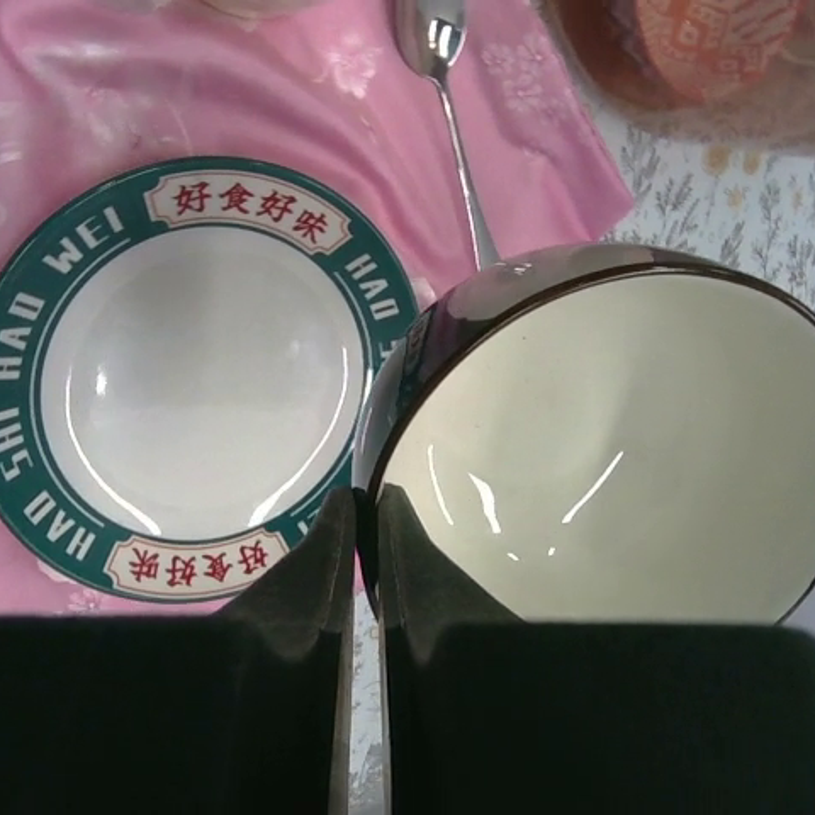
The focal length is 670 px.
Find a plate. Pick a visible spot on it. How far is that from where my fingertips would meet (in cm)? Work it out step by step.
Where the fingertips would meet: at (369, 501), depth ≈ 14.9 cm
Plate: at (184, 338), depth ≈ 28.7 cm
Ahead = object depth - fingertip depth = 28.7 - 14.9 = 13.8 cm
Right of the fingertips ≈ -8.1 cm
Down from the fingertips ≈ -5.2 cm
Distance = sqrt(ahead^2 + right^2 + down^2) = sqrt(13.8^2 + (-8.1)^2 + (-5.2)^2) = 16.8 cm
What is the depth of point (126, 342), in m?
0.274
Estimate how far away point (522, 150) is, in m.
0.338
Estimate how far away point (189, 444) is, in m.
0.302
